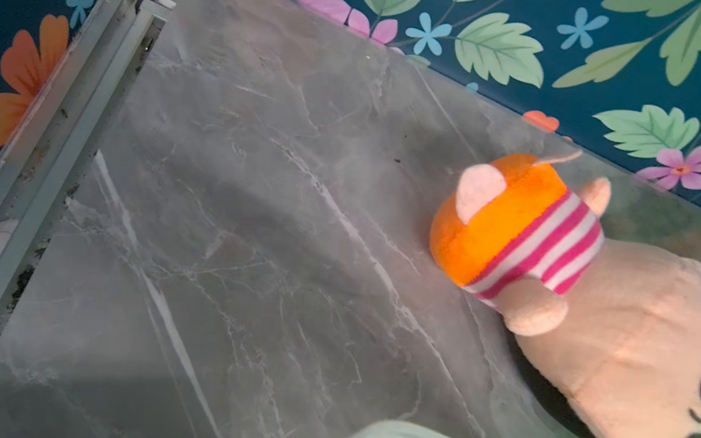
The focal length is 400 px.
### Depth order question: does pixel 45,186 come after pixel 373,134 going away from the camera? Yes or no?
No

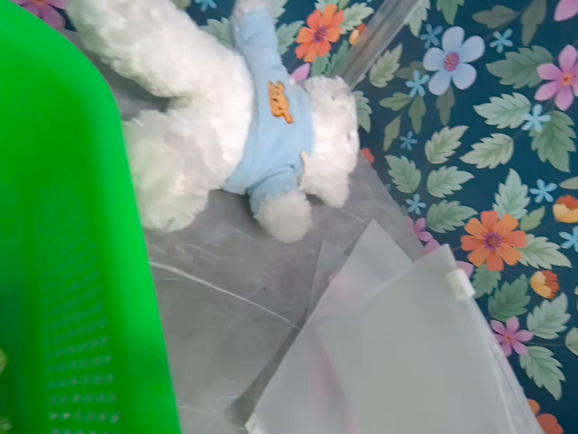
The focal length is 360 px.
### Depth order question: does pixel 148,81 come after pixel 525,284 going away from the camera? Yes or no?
No

